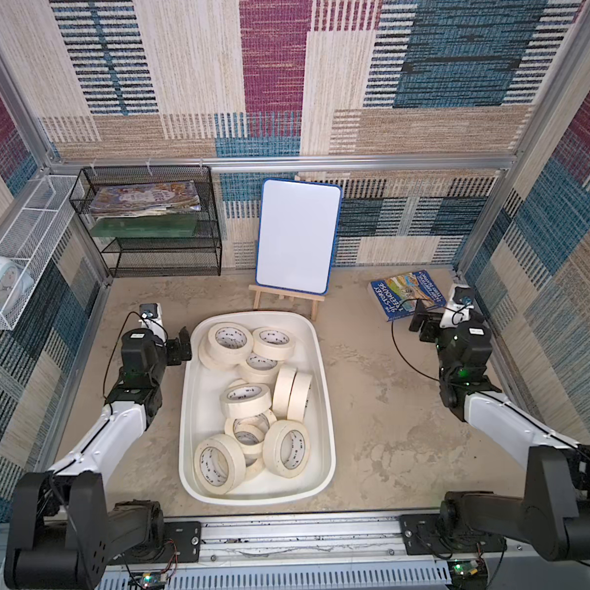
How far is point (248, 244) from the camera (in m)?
1.198
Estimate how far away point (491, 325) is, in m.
1.128
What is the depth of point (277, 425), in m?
0.824
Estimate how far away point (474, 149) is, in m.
0.968
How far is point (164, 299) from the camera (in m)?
1.171
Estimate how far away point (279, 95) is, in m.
0.854
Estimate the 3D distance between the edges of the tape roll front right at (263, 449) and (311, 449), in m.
0.122
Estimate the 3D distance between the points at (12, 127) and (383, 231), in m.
1.013
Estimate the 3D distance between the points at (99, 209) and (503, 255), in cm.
106.8
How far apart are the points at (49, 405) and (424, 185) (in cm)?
117.0
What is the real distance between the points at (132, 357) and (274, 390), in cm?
33.3
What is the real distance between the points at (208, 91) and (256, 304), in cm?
56.6
